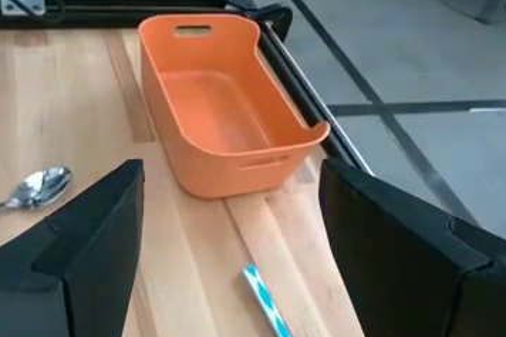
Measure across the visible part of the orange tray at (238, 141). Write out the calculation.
Physical size ≈ 21.9 cm
Opposite edges: (156, 17), (276, 185)
Size in the image = √((276 - 156)² + (185 - 17)²) = 206 px
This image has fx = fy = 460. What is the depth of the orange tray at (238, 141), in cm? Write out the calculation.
Depth = focal length × physical size / size in the image = 460 × 21.9 / 206 = 48.9 cm
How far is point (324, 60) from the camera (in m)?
2.231
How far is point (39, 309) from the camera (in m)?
0.048
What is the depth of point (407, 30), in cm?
263.3
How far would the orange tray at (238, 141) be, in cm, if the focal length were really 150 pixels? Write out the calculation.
Depth = focal length × physical size / size in the image = 150 × 21.9 / 206 = 15.9 cm
